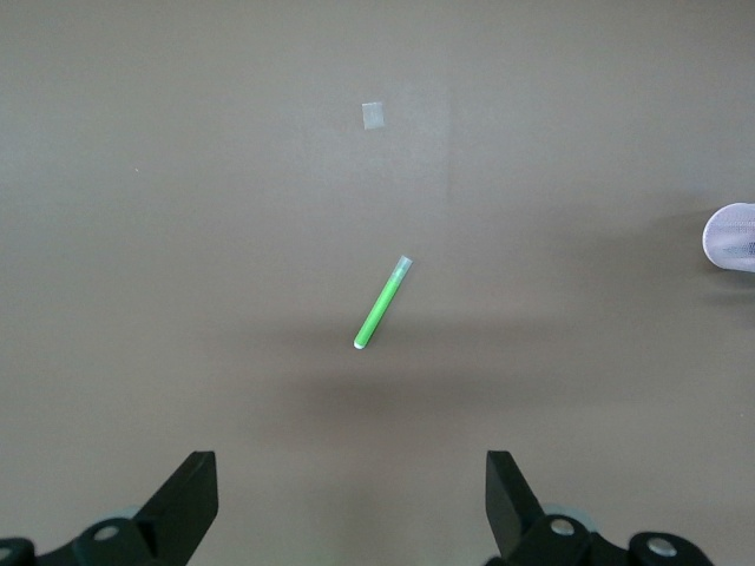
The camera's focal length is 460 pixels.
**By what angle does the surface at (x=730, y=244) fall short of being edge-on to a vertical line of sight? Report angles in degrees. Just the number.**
72

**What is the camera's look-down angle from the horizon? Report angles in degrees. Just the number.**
80

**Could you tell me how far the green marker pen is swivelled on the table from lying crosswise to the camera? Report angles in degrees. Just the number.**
60

